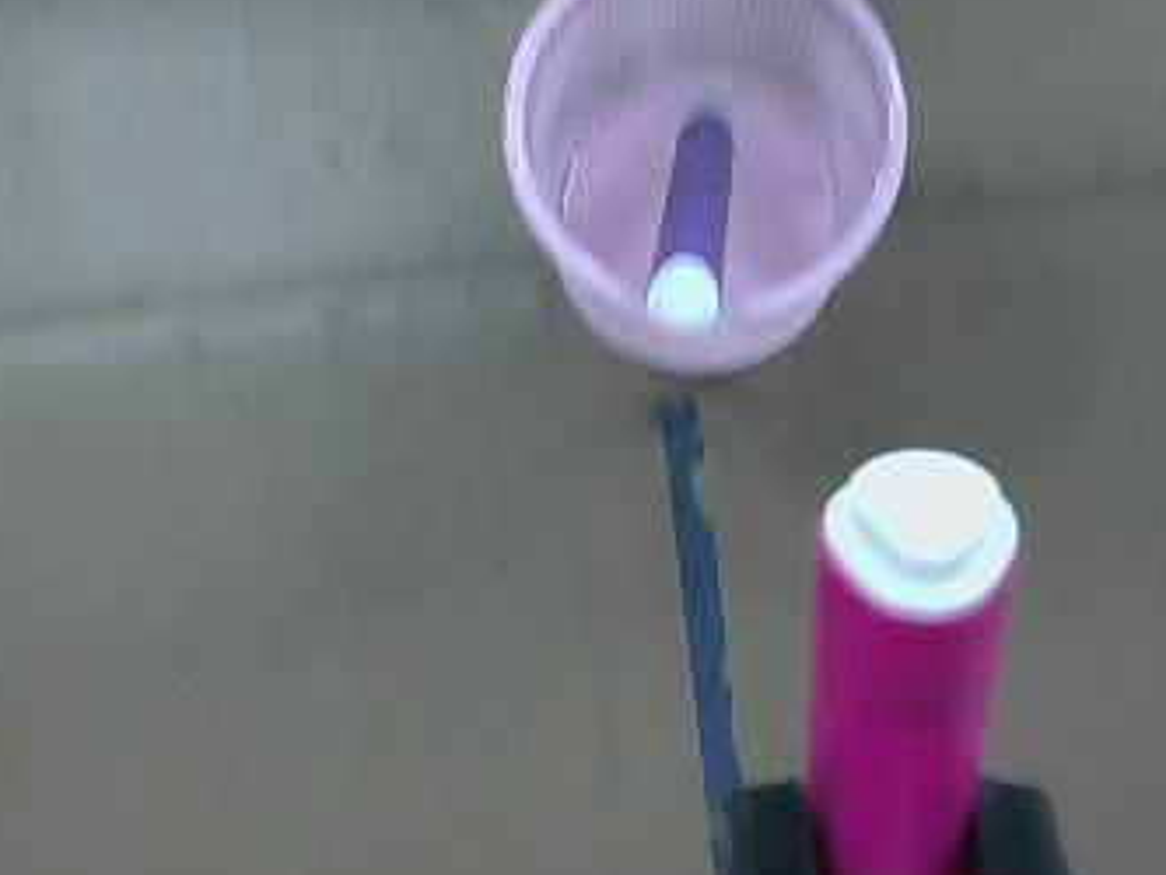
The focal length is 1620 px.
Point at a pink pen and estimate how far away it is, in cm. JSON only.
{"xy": [919, 533], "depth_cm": 12.4}
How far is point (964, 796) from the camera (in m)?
0.14
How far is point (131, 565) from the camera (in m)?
0.43
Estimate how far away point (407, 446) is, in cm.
44.0
